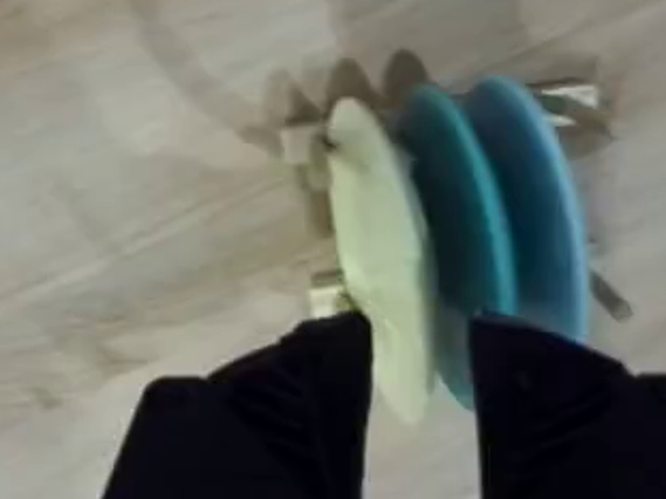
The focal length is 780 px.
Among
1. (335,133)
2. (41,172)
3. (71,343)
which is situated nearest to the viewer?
(335,133)

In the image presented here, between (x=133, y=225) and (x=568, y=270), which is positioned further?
(x=133, y=225)

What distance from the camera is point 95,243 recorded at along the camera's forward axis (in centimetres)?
33.3

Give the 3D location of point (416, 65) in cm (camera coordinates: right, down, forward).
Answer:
(3.4, -7.4, 31.4)

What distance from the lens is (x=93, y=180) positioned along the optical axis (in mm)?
325

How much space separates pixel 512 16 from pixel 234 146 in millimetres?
123

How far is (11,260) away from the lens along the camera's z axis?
1.095 feet

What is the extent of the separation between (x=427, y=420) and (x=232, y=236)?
0.126 metres

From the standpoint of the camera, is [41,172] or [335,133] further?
[41,172]

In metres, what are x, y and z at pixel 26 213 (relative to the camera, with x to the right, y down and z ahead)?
(-0.121, -0.014, 0.328)

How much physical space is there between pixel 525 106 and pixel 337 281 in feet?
0.421

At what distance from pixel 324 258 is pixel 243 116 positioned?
0.067m

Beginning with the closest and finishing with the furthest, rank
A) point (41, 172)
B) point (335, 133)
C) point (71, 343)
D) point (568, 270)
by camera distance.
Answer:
point (568, 270), point (335, 133), point (41, 172), point (71, 343)

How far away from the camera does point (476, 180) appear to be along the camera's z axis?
222 millimetres

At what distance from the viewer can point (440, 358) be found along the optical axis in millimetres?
260

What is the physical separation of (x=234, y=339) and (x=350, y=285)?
6.5cm

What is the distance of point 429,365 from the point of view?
0.851ft

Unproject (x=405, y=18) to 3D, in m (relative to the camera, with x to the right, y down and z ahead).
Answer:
(0.029, -0.090, 0.308)

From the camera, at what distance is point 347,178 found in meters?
0.289

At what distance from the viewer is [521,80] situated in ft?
1.039

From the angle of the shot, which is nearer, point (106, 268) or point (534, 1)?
point (534, 1)

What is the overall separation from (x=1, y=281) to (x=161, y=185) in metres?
0.078

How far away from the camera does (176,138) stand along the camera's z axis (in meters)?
0.320
